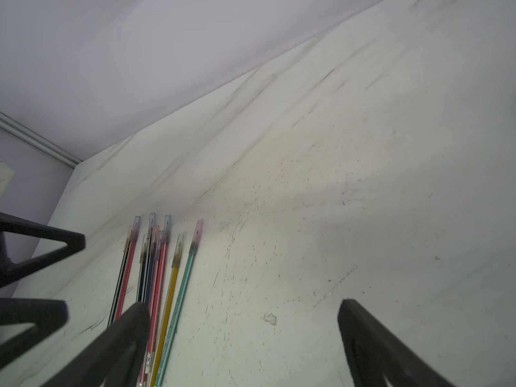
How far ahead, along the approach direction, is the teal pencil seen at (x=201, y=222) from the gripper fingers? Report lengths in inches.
8.4 inches.
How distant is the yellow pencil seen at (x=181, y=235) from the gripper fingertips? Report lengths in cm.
The gap is 25.9 centimeters.
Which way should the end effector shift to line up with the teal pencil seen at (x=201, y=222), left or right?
left
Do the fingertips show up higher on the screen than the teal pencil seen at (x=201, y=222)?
No.
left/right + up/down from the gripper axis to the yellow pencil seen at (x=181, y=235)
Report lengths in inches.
Shift 3.7 inches left and 4.8 inches down.
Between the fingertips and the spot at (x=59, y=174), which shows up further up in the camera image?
The spot at (x=59, y=174) is further up in the camera image.
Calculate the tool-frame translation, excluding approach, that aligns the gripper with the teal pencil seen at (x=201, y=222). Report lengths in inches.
Go 2.5 inches left and 4.0 inches down.
